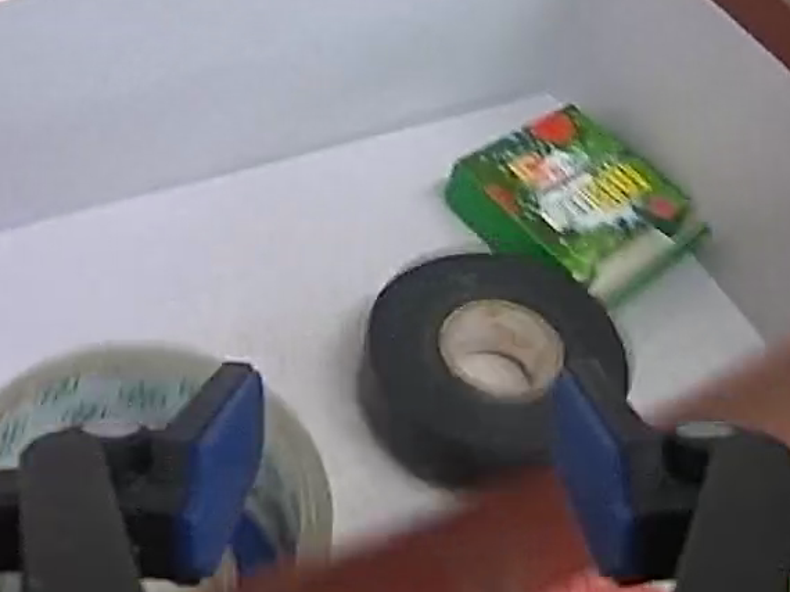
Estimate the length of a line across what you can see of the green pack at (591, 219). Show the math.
True size ≈ 7.2 cm
Opposite edges: (490, 143), (659, 271)
Size in the image = √((659 − 490)² + (271 − 143)²) = 212 px
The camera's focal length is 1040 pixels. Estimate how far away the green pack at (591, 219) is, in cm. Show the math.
Distance from the camera = focal length × true size ÷ size in the image = 1040 × 7.2 ÷ 212 = 35.3 cm
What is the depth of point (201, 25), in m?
0.312
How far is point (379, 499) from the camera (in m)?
0.264
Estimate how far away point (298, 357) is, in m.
0.299
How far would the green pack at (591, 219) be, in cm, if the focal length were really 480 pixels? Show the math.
Distance from the camera = focal length × true size ÷ size in the image = 480 × 7.2 ÷ 212 = 16.3 cm
